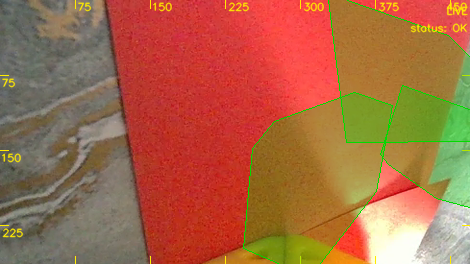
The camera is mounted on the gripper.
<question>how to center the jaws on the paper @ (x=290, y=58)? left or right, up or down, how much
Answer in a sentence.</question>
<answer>Move 0.2 centimeters right and 5.0 centimeters up to align with the paper @ (x=290, y=58).</answer>
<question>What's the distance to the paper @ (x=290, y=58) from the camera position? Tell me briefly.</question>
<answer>Somewhere near 7.4 centimeters.</answer>
